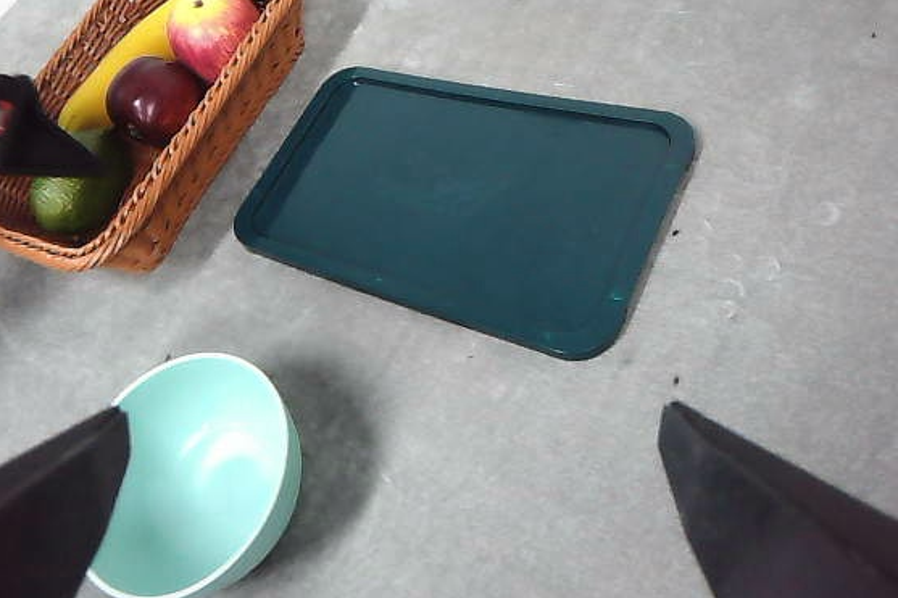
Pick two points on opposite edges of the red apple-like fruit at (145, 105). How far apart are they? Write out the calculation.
Physical size ~ 6.0 cm
Opposite edges: (128, 131), (176, 62)
Size in the image = sqrt((176 - 128)**2 + (131 - 62)**2) = 84 px
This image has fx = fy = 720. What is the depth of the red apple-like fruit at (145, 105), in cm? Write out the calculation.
Depth = focal length * physical size / size in the image = 720 * 6.0 / 84 = 51.4 cm
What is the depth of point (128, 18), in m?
0.625
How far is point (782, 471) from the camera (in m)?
0.095
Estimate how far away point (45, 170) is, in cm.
46.3
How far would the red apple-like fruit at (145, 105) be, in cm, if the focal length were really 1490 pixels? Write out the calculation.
Depth = focal length * physical size / size in the image = 1490 * 6.0 / 84 = 106.4 cm
